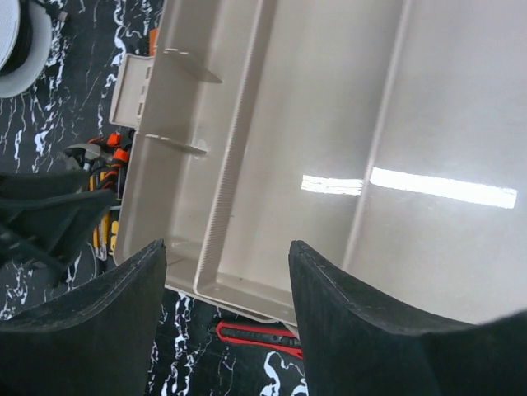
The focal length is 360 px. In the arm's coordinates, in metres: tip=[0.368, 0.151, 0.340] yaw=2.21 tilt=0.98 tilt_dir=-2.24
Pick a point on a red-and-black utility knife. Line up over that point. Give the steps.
Red-and-black utility knife: pixel (268, 336)
Spot straight below the gripper: (318, 230)
Offset right in the picture ≈ -0.066 m
Offset up in the picture ≈ -0.136 m
Picture right, in the arm's axes = (cos(yaw), sin(yaw)) = (cos(2.21), sin(2.21)) = (-0.597, 0.803)
Picture up, in the arm's axes = (-sin(yaw), cos(yaw)) = (-0.803, -0.597)
Move = offset right × picture right + offset up × picture up = -0.066 × (-0.597, 0.803) + (-0.136) × (-0.803, -0.597) = (0.149, 0.028) m
Goal = tip + move = (0.368, 0.151) + (0.149, 0.028) = (0.517, 0.179) m
Length of the move = √(0.149² + 0.028²) = 0.152 m
Lined up to begin with (within 0.02 m)? 0.152 ≥ 0.02, so no
